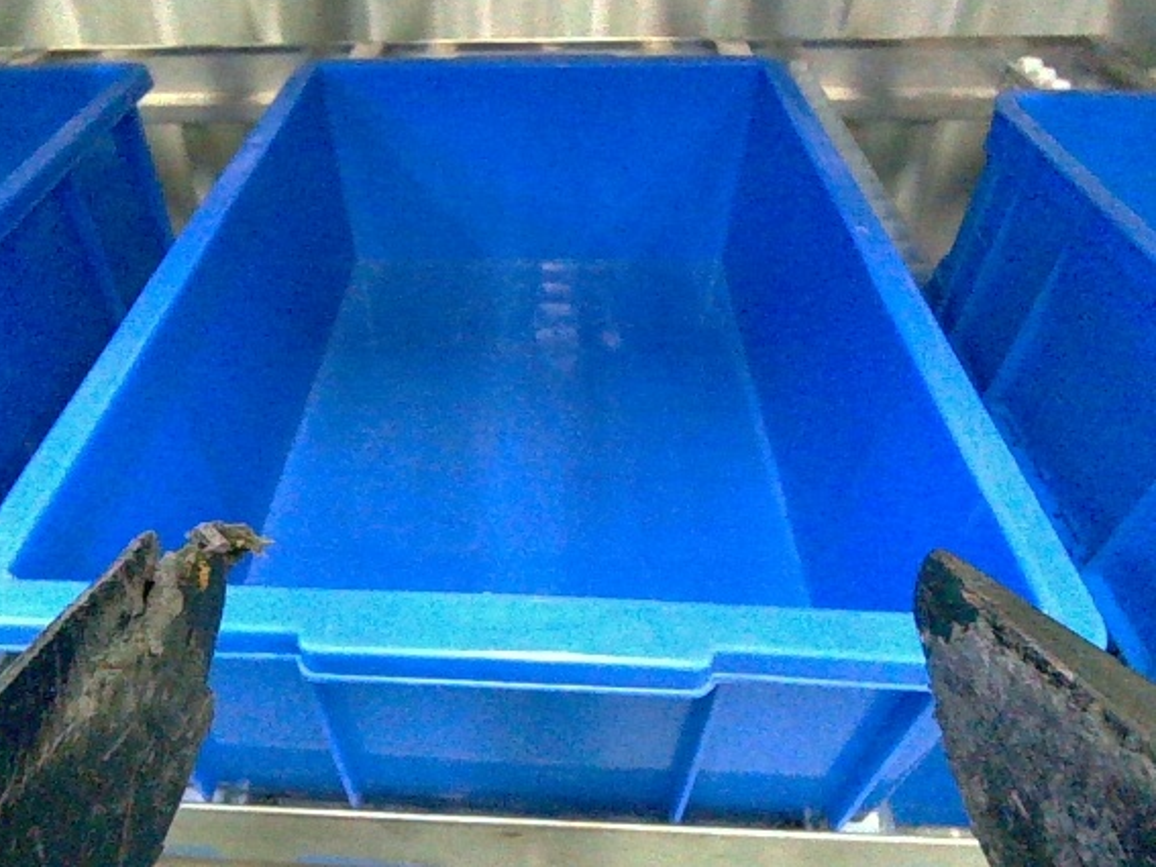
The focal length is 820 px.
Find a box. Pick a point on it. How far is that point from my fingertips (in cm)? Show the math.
Where the fingertips would meet: pixel (568, 570), depth ≈ 10.0 cm
Box: pixel (524, 625), depth ≈ 24.0 cm
Forward = object depth - fingertip depth = 24.0 - 10.0 = 14.0 cm
Right of the fingertips ≈ -0.2 cm
Down from the fingertips ≈ 4.8 cm
Distance = √(forward² + right² + down²) = √(14.0² + (-0.2)² + 4.8²) = 14.8 cm
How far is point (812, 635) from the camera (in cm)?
23.8
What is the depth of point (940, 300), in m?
0.626
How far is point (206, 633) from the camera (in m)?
0.094
